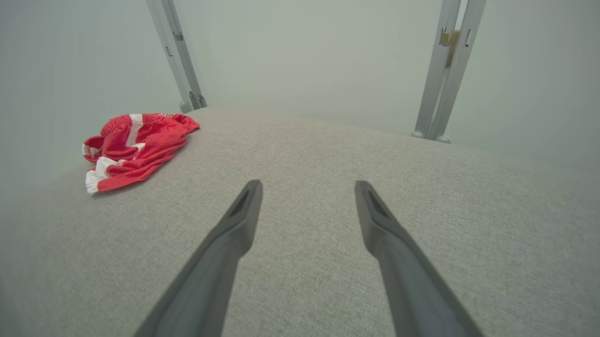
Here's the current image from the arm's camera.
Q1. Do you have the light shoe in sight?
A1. Nope

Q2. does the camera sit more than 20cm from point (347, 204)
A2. Yep

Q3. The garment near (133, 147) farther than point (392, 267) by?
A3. 28.5cm

